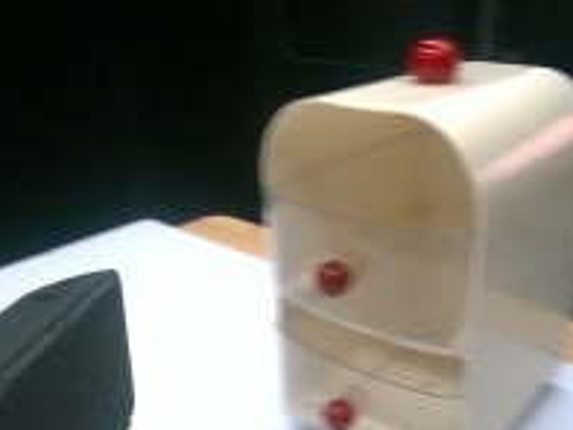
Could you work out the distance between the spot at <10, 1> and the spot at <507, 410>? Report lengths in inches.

46.9 in

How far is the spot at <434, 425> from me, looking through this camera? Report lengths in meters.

0.311 m

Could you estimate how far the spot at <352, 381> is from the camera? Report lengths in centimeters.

33.0 cm

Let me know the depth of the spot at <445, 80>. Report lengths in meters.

0.320 m

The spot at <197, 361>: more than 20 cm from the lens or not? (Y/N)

Y

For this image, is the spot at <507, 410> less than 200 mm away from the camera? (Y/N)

N

